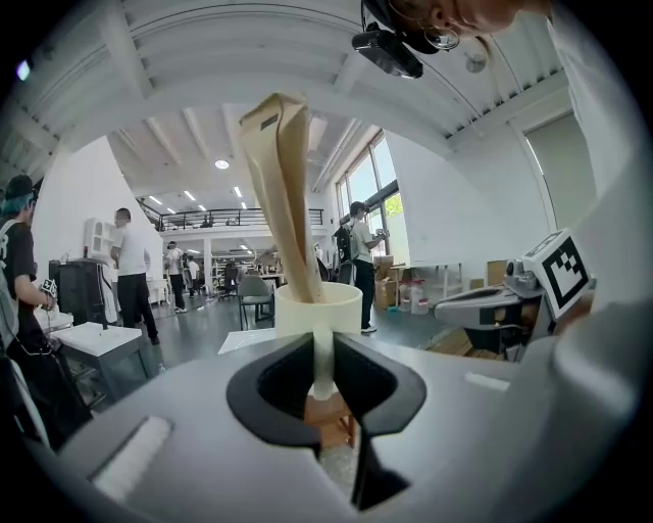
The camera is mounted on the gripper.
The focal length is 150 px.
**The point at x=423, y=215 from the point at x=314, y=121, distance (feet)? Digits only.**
13.8

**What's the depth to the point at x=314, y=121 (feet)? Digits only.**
12.4

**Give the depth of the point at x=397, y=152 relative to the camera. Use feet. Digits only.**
9.4

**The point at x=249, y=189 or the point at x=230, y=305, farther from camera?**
point at x=249, y=189

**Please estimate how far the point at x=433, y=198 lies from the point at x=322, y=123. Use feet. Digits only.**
13.3

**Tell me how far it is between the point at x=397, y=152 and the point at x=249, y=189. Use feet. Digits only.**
22.2

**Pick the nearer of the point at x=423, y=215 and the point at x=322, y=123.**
point at x=423, y=215

